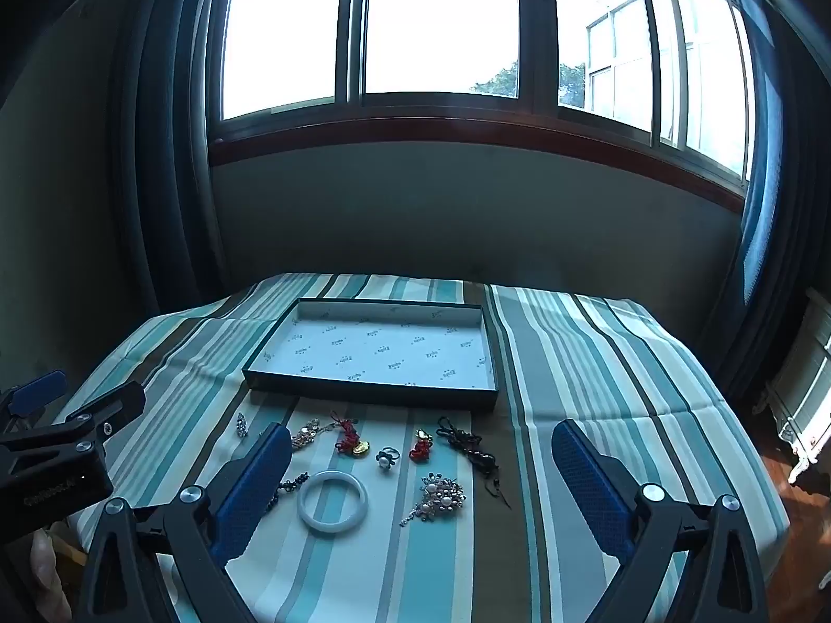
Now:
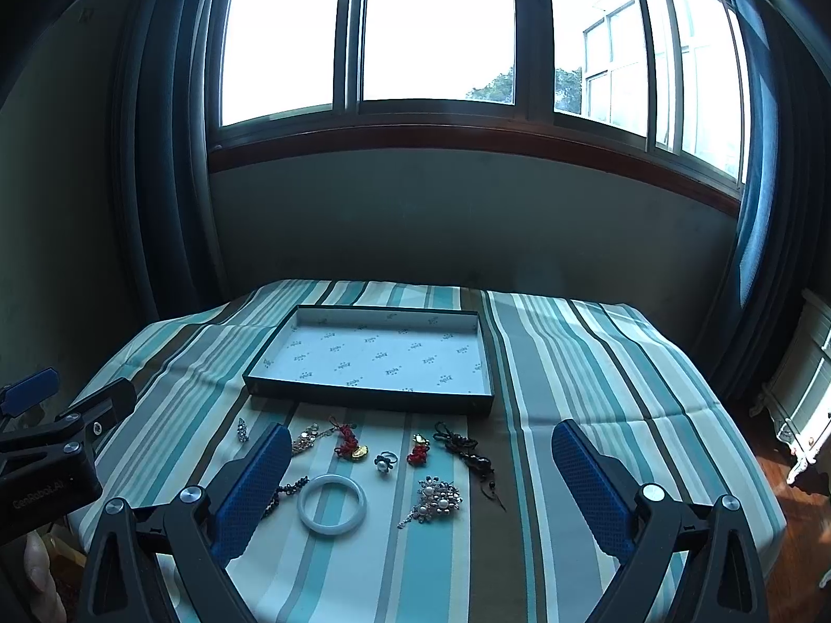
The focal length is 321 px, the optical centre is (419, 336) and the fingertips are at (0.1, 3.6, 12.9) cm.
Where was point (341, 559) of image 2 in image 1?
[342, 557]
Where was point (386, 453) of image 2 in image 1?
[388, 449]
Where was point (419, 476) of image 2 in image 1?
[421, 473]
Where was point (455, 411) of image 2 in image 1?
[459, 406]
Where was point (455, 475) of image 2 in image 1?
[458, 472]
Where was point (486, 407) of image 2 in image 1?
[490, 402]
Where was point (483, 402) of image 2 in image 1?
[487, 397]
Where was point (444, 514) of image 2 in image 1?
[447, 512]
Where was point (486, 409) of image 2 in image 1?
[490, 404]
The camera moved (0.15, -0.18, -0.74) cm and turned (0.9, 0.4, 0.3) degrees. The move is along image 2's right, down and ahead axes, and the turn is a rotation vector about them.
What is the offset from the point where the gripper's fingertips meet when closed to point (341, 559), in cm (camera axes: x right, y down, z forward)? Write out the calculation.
Same point in image 1: (342, 557)
Lens distortion: too large to triangulate
Depth ≈ 23.0 cm
Right of the camera ≈ -6.9 cm
Down from the camera ≈ 19.9 cm
From the fingertips = (right, down, depth) - fingertips = (-6.9, 19.9, 23.0) - (0.1, 3.6, 12.9) = (-7.0, 16.3, 10.1) cm
Would closing now pinch that exact spot? no
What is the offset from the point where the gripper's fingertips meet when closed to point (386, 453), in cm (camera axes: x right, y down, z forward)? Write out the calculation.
Same point in image 1: (388, 449)
Lens distortion: small
Corrected for the turn = (388, 449) rotated by (-0.9, -0.4, -0.3) degrees = (386, 455)
Shift in y = 455 - 453 = 2 px, too small to triangulate
Depth ≈ 33.8 cm
Right of the camera ≈ -3.6 cm
Down from the camera ≈ 13.0 cm
From the fingertips = (right, down, depth) - fingertips = (-3.6, 13.0, 33.8) - (0.1, 3.6, 12.9) = (-3.7, 9.4, 20.9) cm
Would closing now pinch that exact spot? no
